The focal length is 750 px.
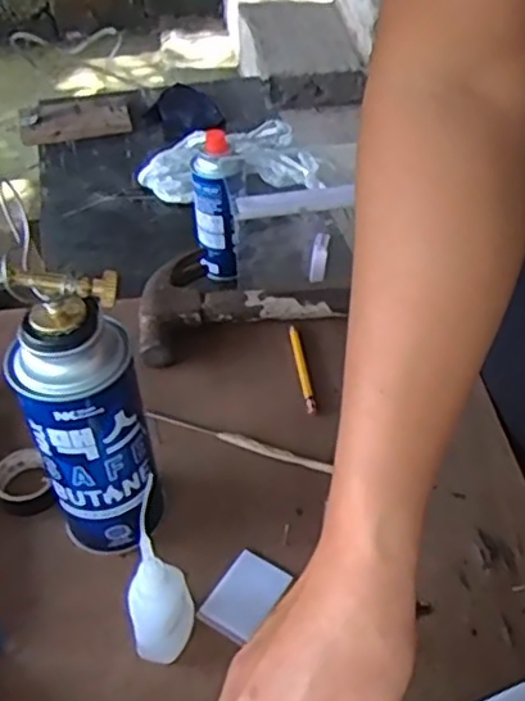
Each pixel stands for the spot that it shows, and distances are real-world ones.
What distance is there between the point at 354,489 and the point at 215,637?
0.17 m

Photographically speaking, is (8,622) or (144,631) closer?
(144,631)

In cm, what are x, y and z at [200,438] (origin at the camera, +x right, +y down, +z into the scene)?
(-4.4, 6.6, 57.9)

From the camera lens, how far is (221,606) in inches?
19.25

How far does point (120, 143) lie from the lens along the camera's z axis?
1.27m

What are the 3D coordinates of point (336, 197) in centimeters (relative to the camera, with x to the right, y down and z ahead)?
(7.7, -15.6, 75.3)

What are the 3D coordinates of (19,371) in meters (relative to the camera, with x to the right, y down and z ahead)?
(-0.128, 0.011, 0.419)

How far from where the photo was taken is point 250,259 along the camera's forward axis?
772mm

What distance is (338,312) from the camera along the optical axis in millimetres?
659

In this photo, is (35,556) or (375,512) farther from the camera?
(35,556)

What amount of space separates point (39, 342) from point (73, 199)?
802 mm

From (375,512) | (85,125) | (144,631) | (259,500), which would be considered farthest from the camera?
(85,125)

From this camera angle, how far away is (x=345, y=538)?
0.36 m

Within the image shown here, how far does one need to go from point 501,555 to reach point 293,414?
0.618ft

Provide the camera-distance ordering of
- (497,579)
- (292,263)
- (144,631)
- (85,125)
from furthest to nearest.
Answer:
1. (85,125)
2. (292,263)
3. (497,579)
4. (144,631)

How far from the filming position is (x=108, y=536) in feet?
1.66

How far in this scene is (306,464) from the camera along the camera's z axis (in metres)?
0.56

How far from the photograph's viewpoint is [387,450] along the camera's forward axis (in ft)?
1.17

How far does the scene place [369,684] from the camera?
0.34 meters

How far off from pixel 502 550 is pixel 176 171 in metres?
0.79

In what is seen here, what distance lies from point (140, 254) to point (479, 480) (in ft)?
2.15

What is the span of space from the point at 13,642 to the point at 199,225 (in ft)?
1.95

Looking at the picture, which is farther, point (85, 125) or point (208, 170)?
point (85, 125)
